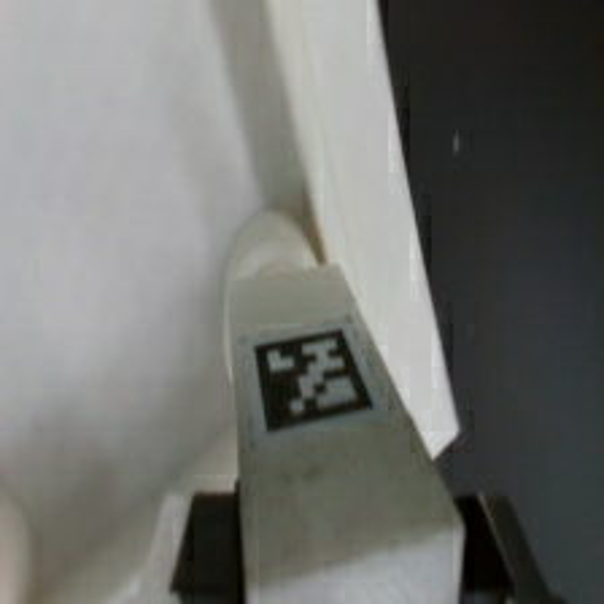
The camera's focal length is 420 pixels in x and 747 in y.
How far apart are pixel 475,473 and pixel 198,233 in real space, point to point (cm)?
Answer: Between pixel 475,473 and pixel 198,233, the distance is 13.0cm.
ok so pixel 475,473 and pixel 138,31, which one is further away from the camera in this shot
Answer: Comparing how far pixel 475,473 and pixel 138,31 are from the camera, the farther is pixel 475,473.
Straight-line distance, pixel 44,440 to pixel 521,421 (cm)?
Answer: The direct distance between pixel 44,440 and pixel 521,421 works out to 18.9cm.
